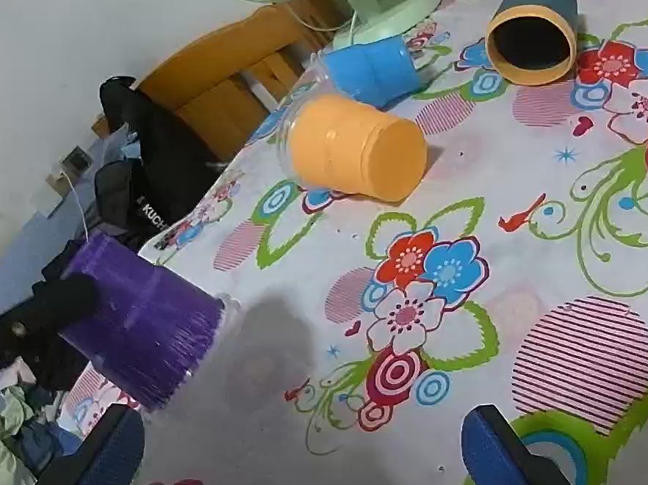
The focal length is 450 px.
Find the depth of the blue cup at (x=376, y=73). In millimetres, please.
approx. 342 millimetres
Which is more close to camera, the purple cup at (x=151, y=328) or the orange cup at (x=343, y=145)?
the purple cup
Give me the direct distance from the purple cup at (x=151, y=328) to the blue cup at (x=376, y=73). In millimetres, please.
approx. 280 millimetres
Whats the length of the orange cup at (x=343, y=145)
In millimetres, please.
approx. 93 millimetres
